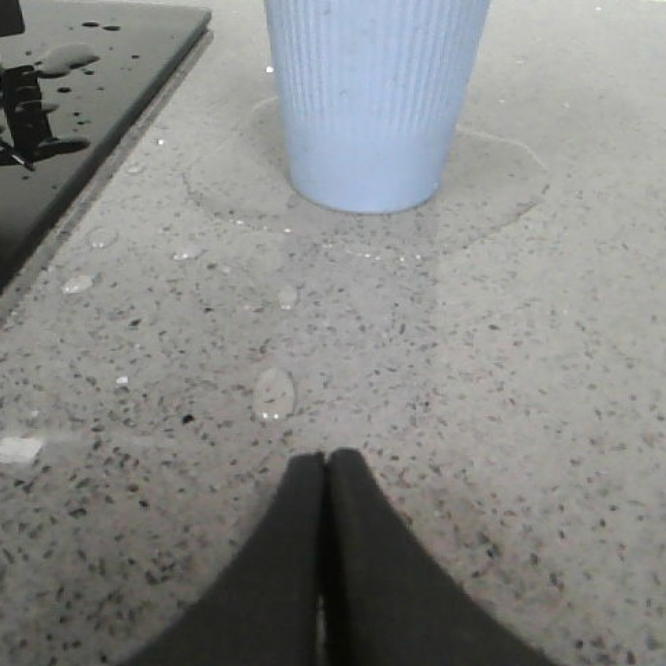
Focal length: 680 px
Should you shift left or right to be lined up with the light-blue cup?
Right.
Checking: how far is the light-blue cup from my camera right now in inches?
Around 8.0 in.
